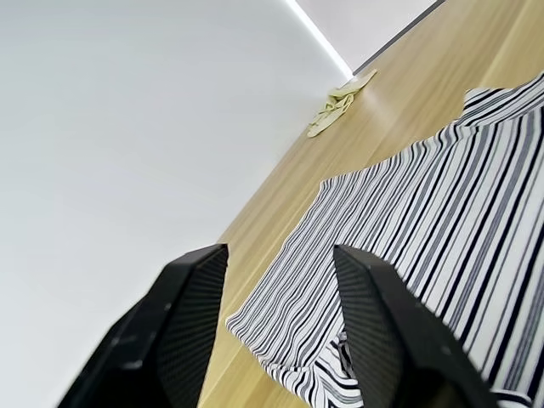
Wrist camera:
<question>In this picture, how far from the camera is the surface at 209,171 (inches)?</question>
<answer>29.2</answer>
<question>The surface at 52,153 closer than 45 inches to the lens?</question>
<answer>yes</answer>
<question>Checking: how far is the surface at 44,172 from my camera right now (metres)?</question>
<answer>0.568</answer>
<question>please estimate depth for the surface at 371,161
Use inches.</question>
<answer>15.3</answer>
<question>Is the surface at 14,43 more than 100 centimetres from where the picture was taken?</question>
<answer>no</answer>
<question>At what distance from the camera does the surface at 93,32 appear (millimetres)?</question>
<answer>612</answer>
